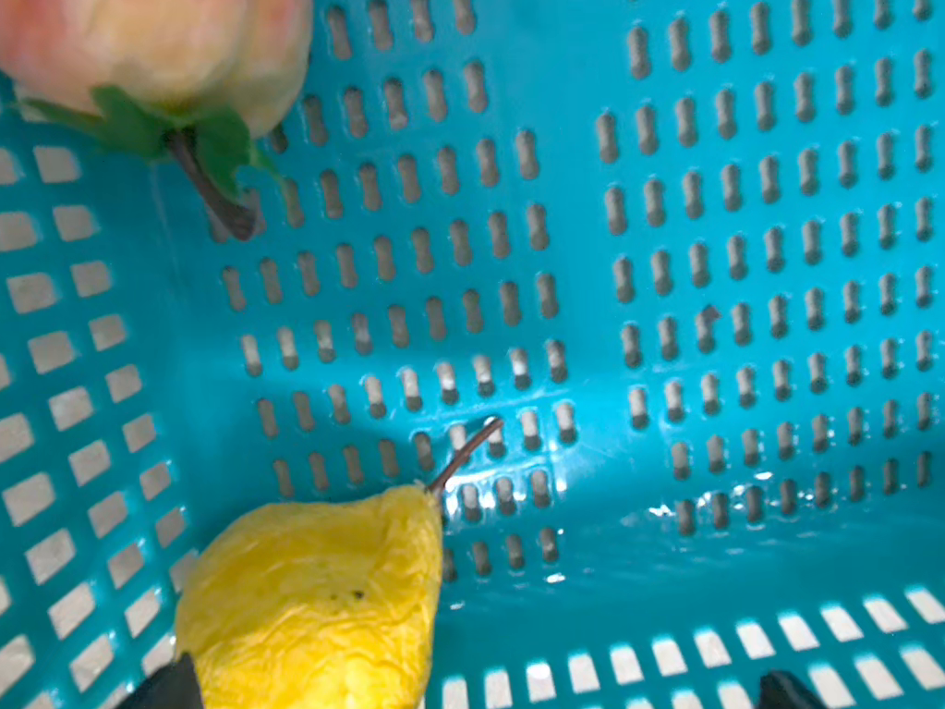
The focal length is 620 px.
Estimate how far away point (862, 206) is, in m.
0.145
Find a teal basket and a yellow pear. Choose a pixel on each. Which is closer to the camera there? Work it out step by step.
Teal basket: pixel (838, 161), depth ≈ 14.2 cm
Yellow pear: pixel (315, 585), depth ≈ 11.7 cm
Depths: 11.7 < 14.2
Closer: yellow pear
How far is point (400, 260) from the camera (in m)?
0.144
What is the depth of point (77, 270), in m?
0.126
